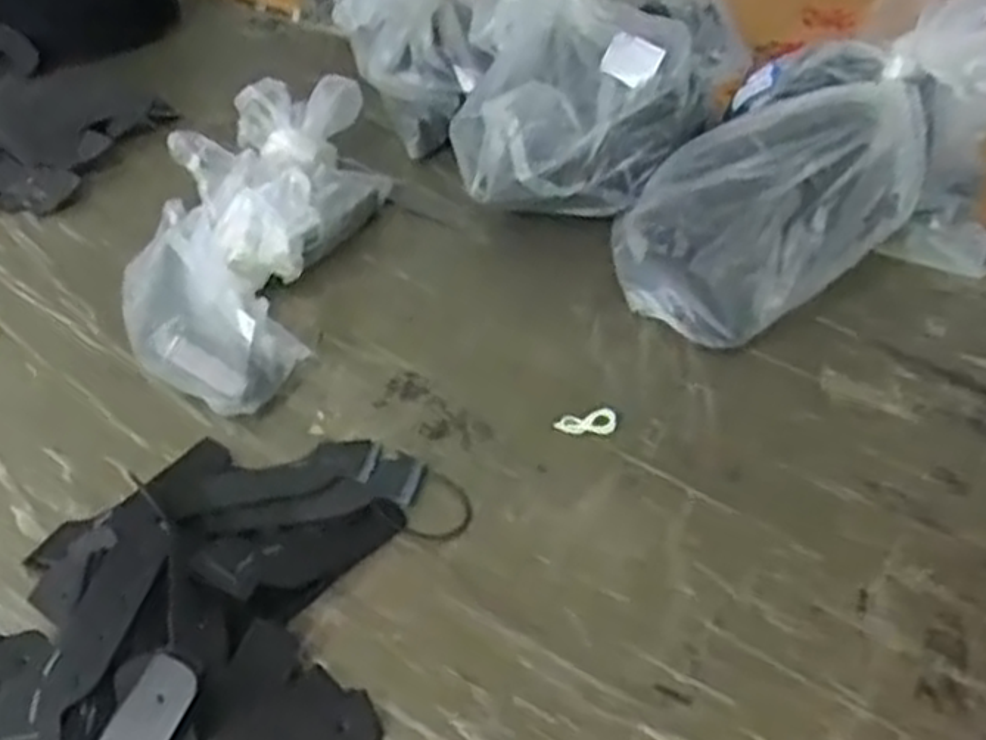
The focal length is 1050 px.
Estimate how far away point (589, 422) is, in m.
0.598
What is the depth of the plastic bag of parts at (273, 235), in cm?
72.9
